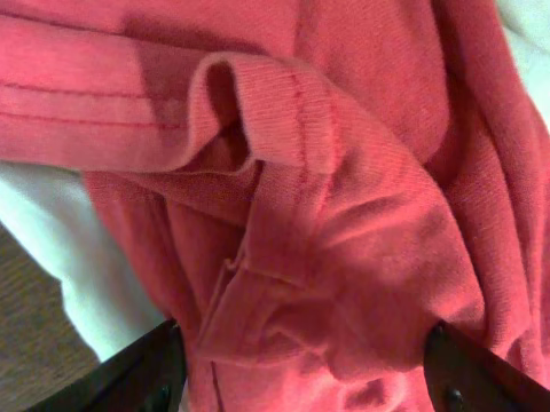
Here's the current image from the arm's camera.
(1) Tell me the distance from the camera to the red shirt at (343, 229).
Solution: The depth is 8.7 cm.
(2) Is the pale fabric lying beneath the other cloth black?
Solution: No, it is whitish.
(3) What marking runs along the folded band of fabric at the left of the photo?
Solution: Parallel lines of stitching
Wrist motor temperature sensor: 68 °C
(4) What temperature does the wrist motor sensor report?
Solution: The wrist motor sensor reports a temperature of 68 °C.
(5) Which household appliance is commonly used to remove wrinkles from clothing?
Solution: An iron
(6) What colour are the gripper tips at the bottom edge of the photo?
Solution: Black
